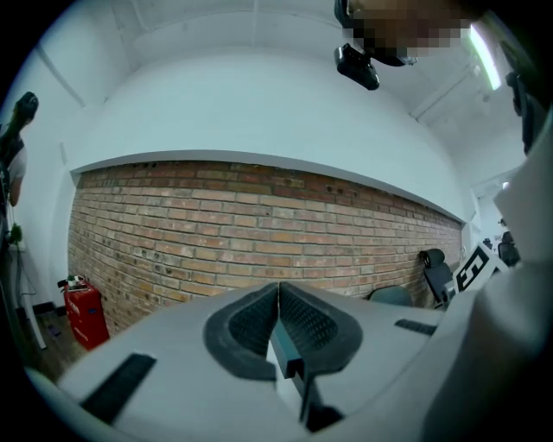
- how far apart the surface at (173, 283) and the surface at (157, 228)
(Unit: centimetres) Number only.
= 29.2
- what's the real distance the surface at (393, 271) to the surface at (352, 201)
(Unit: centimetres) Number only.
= 58.3
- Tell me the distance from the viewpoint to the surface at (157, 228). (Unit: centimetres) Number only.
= 53.5
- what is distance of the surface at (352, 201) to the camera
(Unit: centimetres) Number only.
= 71.1
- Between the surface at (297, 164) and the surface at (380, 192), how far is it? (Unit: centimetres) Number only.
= 65.6
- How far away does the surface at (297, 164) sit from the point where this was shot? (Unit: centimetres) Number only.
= 58.4
